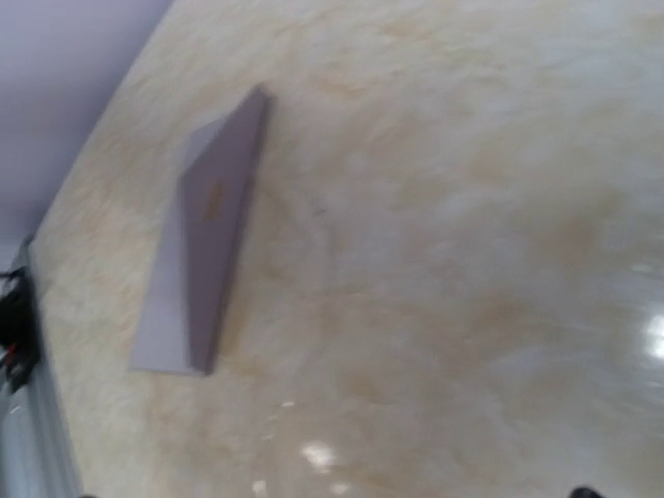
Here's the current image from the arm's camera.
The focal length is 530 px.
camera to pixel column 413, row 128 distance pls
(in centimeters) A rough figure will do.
~29 cm.
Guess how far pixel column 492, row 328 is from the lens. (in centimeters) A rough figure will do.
~21 cm.
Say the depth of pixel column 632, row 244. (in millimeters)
~184 mm.
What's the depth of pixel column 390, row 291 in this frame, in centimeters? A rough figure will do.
~26 cm.
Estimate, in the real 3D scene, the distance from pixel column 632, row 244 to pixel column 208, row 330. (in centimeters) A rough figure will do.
~25 cm.
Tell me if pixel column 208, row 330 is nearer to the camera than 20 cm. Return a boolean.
False
